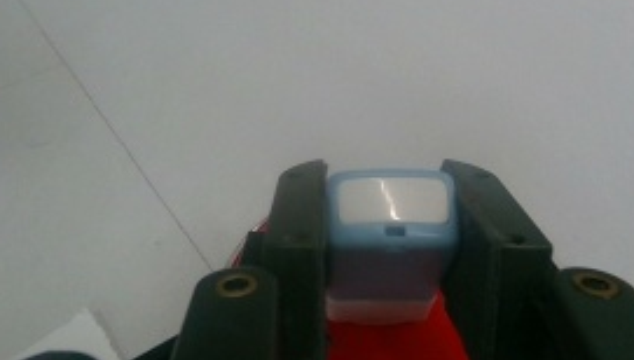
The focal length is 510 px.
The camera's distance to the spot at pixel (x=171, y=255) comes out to 15 centimeters.
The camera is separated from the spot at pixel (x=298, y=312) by 7 centimeters.
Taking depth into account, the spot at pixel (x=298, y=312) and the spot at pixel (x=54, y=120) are 14 centimeters apart.
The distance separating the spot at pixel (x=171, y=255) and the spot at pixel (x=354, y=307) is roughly 6 centimeters.
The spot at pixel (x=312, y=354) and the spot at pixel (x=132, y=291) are 8 centimeters apart.
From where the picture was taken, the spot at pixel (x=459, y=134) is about 17 centimeters away.
